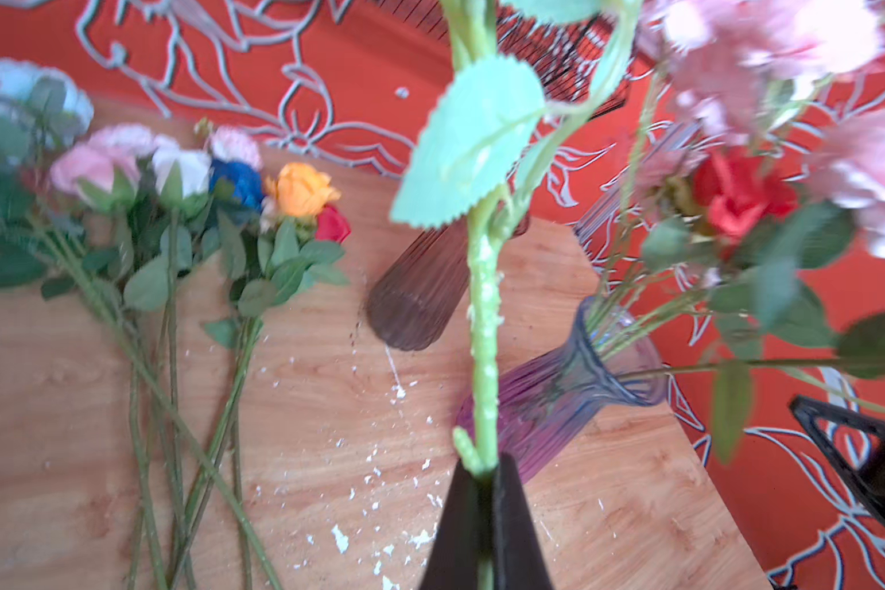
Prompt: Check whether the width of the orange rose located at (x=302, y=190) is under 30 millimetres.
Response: Nope.

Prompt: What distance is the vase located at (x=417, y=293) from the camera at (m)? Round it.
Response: 0.42

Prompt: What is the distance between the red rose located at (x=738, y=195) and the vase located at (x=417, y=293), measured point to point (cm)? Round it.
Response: 30

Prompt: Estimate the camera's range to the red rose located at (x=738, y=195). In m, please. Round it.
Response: 0.26

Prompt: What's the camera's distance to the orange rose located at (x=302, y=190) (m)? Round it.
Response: 0.42

